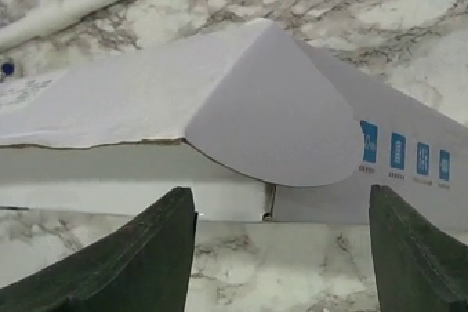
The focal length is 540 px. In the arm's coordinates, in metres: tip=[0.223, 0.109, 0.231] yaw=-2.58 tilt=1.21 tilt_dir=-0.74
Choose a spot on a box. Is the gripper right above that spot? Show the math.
Box: pixel (245, 115)
Going straight down, the gripper lands at: (279, 196)
Offset right in the image ≈ -0.003 m
Offset up in the image ≈ 0.021 m
Image right, in the arm's axes = (cos(yaw), sin(yaw)) = (cos(-2.58), sin(-2.58)) = (-0.846, -0.533)
Image up, in the arm's axes = (-sin(yaw), cos(yaw)) = (0.533, -0.846)
Move = offset right * image right + offset up * image up = -0.003 * (-0.846, -0.533) + 0.021 * (0.533, -0.846) = (0.014, -0.016) m
Target = tip + move = (0.223, 0.109) + (0.014, -0.016) = (0.237, 0.093) m
Length of the move = sqrt(0.014^2 + (-0.016)^2) = 0.021 m
Lined up (within 0.02 m)? 0.021 >= 0.02, so no
